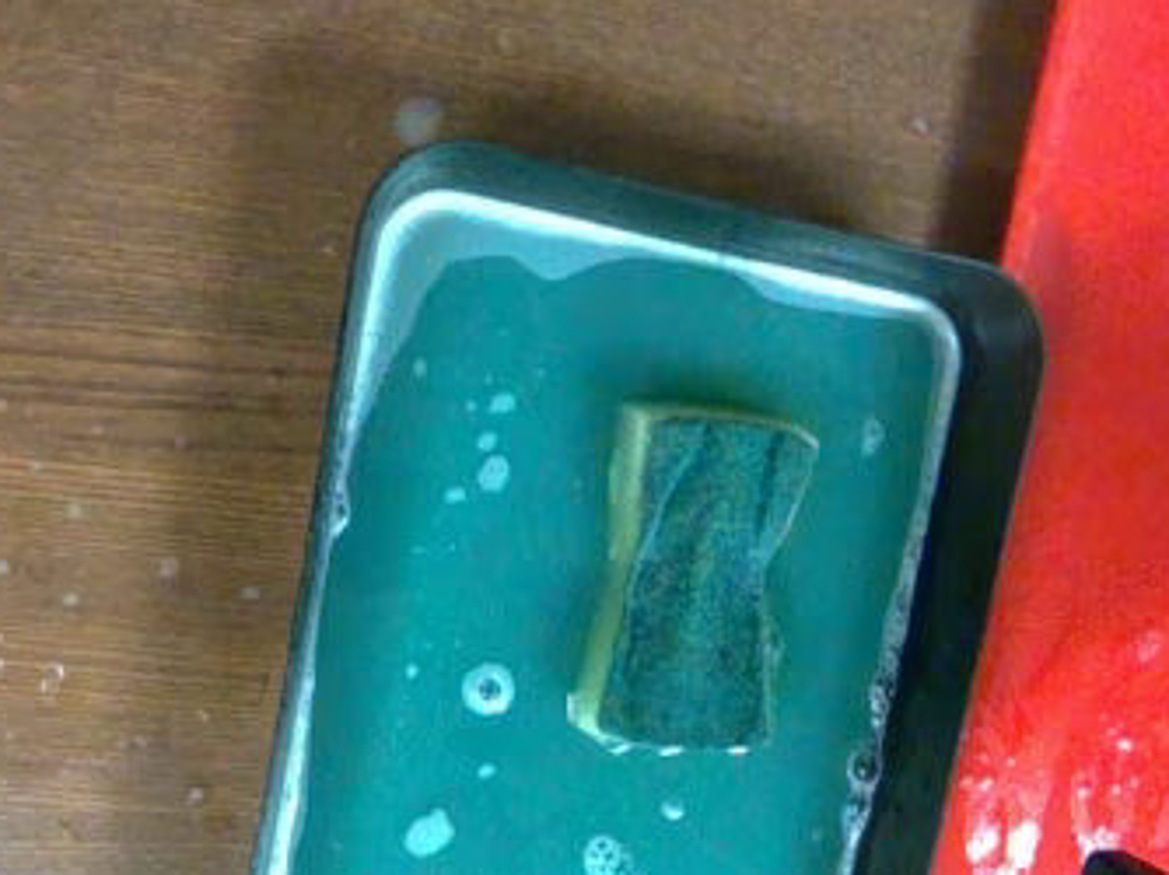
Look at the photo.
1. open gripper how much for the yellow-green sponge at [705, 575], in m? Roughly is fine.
Around 0.05 metres, I'd say.
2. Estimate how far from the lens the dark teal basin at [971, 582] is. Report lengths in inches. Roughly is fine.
13 inches.
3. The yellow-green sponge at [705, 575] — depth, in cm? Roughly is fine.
Roughly 32 centimetres.
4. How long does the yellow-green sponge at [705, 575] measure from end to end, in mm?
Around 94 millimetres long.
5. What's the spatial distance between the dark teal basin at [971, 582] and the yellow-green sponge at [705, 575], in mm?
Close to 81 millimetres.
